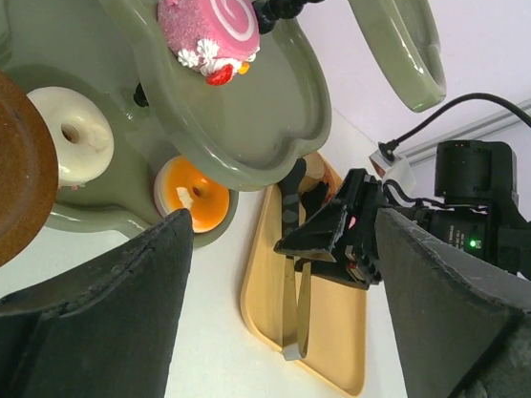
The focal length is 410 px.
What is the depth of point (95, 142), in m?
0.292
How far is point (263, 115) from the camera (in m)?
0.303
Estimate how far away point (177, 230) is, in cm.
12.7
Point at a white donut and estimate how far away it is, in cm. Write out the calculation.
Pixel: (74, 118)
Endpoints: (60, 86), (92, 178)
Size in pixels = √((92 − 60)² + (178 − 86)²) = 97 px
Actual size ≈ 6.8 cm
Distance from the camera = focal length × actual size / size in pixels = 410 × 6.8 / 97 = 28.7 cm
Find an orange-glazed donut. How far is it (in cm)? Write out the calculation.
Pixel: (186, 190)
Endpoints: (158, 175), (221, 221)
Size in pixels = √((221 − 158)² + (221 − 175)²) = 78 px
Actual size ≈ 6.8 cm
Distance from the camera = focal length × actual size / size in pixels = 410 × 6.8 / 78 = 35.7 cm
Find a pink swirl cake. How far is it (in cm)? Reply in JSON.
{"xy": [206, 15], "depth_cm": 22.5}
